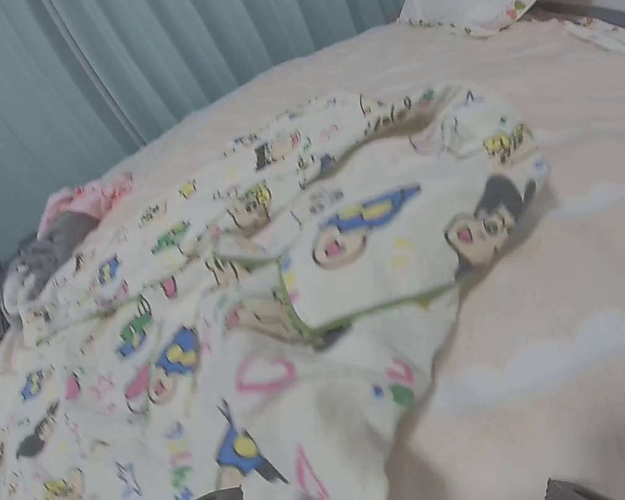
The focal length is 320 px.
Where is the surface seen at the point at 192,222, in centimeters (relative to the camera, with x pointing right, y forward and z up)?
(-12.1, 33.0, 3.0)

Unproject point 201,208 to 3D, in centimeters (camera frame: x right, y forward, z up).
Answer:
(-11.6, 34.3, 4.5)

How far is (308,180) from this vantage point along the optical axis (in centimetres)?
24.7

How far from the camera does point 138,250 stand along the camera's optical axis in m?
0.36

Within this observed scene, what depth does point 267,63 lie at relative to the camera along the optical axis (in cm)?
141.1

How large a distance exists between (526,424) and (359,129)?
0.779 ft

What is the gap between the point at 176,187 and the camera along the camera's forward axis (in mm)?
397

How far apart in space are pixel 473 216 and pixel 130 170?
1.15 meters

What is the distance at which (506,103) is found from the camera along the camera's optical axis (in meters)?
0.18

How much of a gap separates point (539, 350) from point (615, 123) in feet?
0.68

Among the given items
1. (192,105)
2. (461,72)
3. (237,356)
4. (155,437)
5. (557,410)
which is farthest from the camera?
(192,105)

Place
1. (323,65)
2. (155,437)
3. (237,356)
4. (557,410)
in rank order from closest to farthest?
(557,410) → (237,356) → (155,437) → (323,65)

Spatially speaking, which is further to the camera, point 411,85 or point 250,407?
point 411,85

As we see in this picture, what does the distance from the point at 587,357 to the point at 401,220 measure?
0.09 m

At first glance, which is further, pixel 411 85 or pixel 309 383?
pixel 411 85

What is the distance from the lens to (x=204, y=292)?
0.674ft

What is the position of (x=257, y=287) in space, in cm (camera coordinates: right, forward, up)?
(-2.4, 14.5, -1.6)

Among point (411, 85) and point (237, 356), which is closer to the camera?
point (237, 356)

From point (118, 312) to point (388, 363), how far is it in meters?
0.27

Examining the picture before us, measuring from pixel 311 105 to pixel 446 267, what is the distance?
344 millimetres

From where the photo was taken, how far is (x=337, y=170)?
0.25 meters

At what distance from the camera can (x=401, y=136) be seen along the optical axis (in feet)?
0.76

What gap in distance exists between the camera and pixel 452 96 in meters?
0.21
